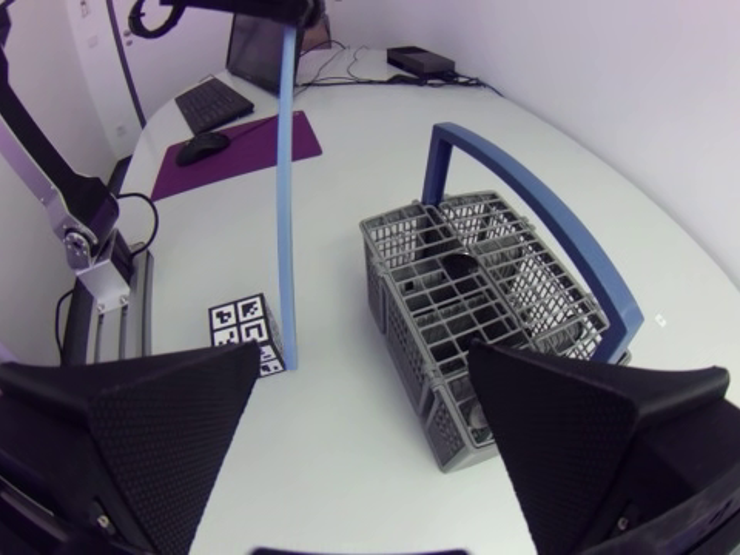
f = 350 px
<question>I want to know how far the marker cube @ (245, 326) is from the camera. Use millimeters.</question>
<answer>313 millimeters</answer>
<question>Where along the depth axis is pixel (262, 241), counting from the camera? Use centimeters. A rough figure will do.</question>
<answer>48 centimeters</answer>
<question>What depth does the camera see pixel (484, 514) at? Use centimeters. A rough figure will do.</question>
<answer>24 centimeters</answer>
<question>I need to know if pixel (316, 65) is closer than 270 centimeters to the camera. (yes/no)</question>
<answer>yes</answer>
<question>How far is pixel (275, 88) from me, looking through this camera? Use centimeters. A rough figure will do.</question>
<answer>85 centimeters</answer>
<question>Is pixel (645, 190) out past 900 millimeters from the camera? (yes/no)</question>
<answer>no</answer>
